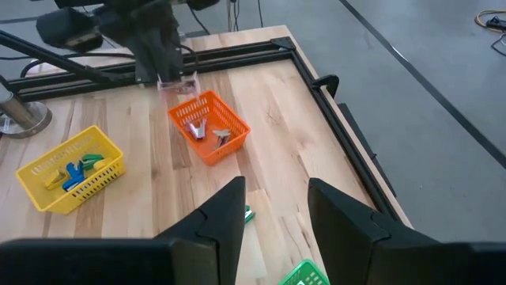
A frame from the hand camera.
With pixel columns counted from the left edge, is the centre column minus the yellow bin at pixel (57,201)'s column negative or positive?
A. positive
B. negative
A
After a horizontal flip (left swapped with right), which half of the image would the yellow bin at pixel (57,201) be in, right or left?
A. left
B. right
B
